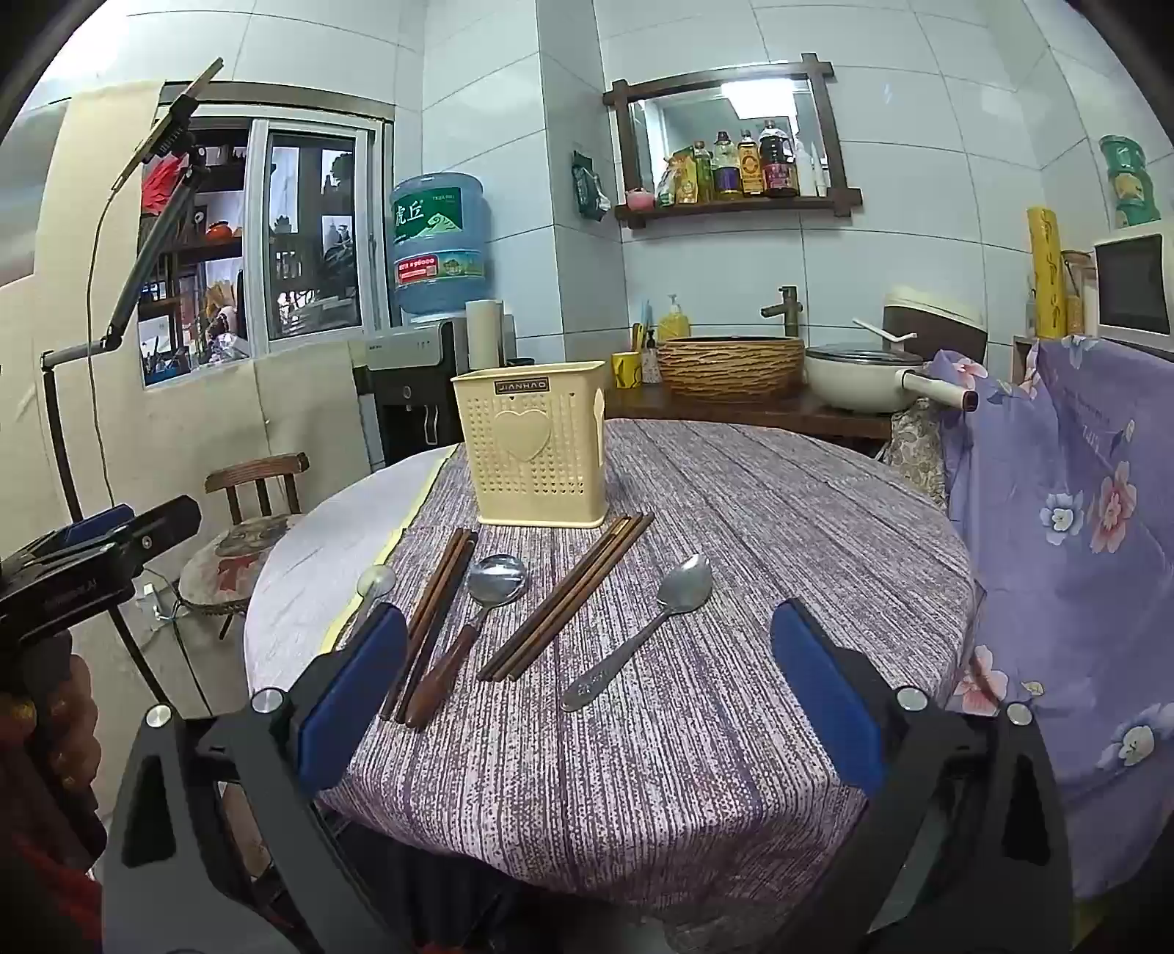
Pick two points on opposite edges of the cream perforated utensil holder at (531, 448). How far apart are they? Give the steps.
Real span ≈ 13.6 cm
Opposite edges: (465, 445), (604, 445)
Span in pixels = 604 - 465 = 139 px
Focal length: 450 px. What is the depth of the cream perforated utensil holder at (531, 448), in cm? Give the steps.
Depth = focal length * real span / span in pixels = 450 * 13.6 / 139 = 44.0 cm
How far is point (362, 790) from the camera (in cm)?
16.5
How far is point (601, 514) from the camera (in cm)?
44.6
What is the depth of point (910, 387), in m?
0.678
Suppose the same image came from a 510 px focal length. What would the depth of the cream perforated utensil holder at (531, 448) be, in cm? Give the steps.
Depth = focal length * real span / span in pixels = 510 * 13.6 / 139 = 49.9 cm
